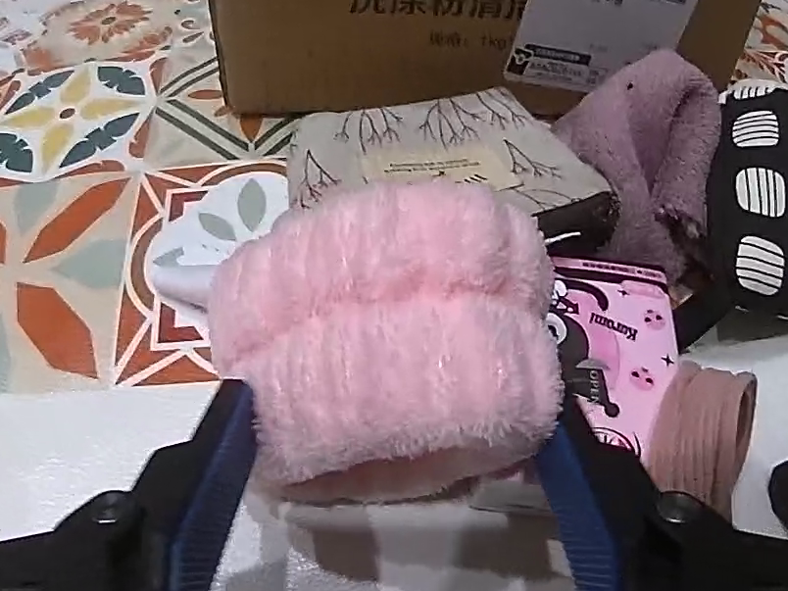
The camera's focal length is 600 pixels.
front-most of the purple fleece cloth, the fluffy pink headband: the fluffy pink headband
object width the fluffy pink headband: 6 centimeters
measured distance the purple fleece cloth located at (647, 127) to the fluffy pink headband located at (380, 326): 12 centimeters
